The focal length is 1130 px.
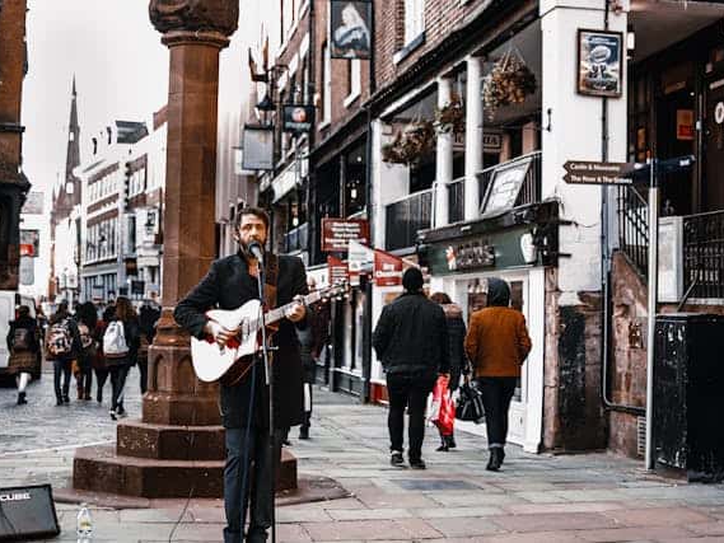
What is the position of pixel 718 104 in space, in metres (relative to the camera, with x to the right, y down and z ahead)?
(4.59, -2.15, 14.52)

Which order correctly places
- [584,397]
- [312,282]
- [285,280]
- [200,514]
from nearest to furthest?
1. [285,280]
2. [200,514]
3. [584,397]
4. [312,282]

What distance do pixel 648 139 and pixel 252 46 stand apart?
93.2 feet

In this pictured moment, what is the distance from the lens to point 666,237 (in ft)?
37.6

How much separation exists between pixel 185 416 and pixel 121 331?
8515mm

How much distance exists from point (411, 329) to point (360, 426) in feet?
17.2

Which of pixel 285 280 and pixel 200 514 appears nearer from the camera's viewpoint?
pixel 285 280

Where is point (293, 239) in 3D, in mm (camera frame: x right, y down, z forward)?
(-1883, -872, 30890)

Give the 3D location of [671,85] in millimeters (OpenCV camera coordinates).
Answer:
(4293, -2579, 15659)

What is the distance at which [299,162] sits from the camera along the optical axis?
2775 centimetres

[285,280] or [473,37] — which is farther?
[473,37]

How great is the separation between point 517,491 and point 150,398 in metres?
3.14

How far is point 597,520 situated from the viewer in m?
8.05

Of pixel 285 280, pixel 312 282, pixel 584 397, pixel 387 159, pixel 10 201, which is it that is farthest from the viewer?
pixel 10 201

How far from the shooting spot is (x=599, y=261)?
1265cm

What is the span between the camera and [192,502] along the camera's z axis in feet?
26.9

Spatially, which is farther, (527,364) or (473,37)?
(473,37)

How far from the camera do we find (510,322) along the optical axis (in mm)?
10891

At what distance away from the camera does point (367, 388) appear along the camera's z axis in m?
20.7

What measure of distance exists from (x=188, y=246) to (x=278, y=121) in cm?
2414

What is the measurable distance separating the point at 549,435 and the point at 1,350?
566 inches

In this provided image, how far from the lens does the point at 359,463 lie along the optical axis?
36.8ft

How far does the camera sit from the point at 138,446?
874 cm
